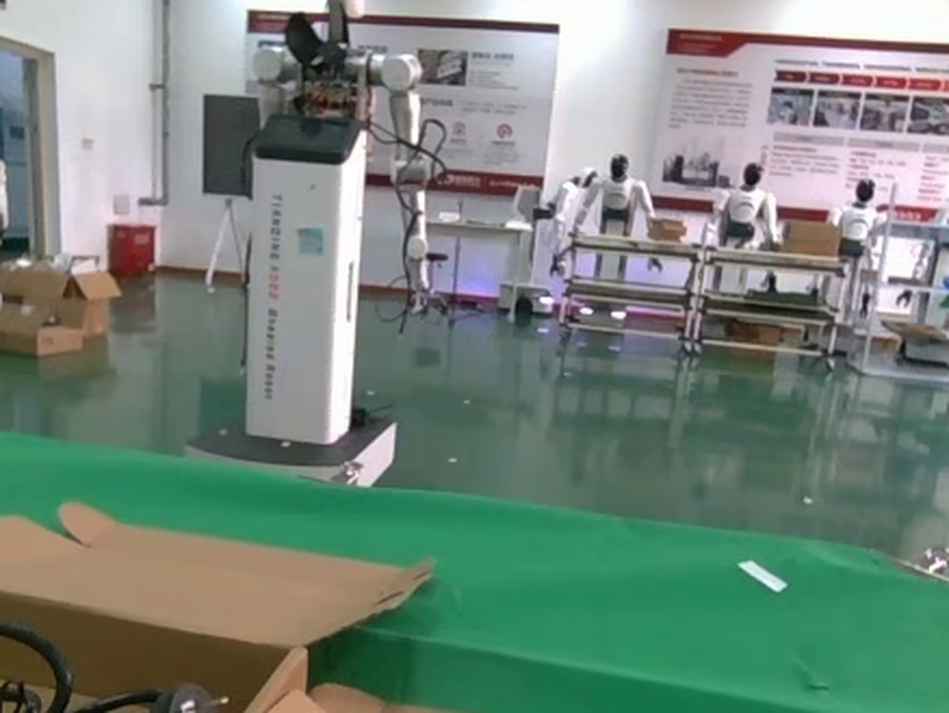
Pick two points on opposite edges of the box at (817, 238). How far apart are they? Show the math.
Actual span: about 35.1 cm
Edge pixels: (786, 236), (840, 241)
Span in the image = sqrt((840 - 786)^2 + (241 - 236)^2) = 54 px
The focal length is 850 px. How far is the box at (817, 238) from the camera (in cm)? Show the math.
Depth = focal length * actual span / span in the image = 850 * 35.1 / 54 = 552.5 cm
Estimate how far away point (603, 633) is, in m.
0.562
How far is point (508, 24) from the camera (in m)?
6.065
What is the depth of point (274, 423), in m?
2.603
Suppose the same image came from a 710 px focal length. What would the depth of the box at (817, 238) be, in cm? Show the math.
Depth = focal length * actual span / span in the image = 710 * 35.1 / 54 = 461.5 cm
